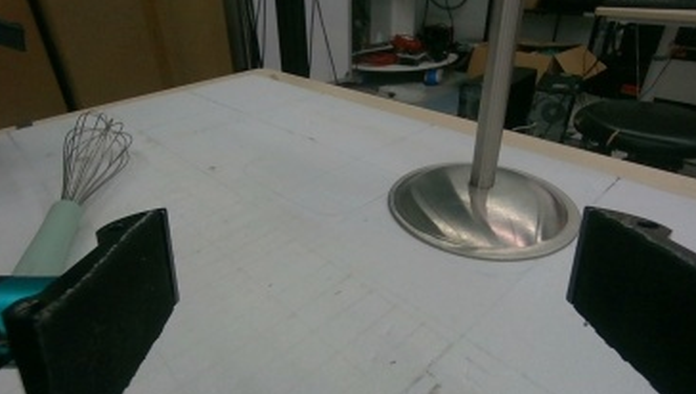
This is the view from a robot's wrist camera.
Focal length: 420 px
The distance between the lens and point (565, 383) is 20.5 cm.
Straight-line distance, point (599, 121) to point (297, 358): 113.0 cm.
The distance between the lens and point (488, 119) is 30.8 cm.
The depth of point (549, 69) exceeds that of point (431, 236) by 189.6 cm.
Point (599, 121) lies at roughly 108.8 cm from the camera.
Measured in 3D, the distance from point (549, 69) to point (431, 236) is 224.0 cm.
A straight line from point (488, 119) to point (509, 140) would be 16.9 cm long.
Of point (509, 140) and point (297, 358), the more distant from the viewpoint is point (509, 140).
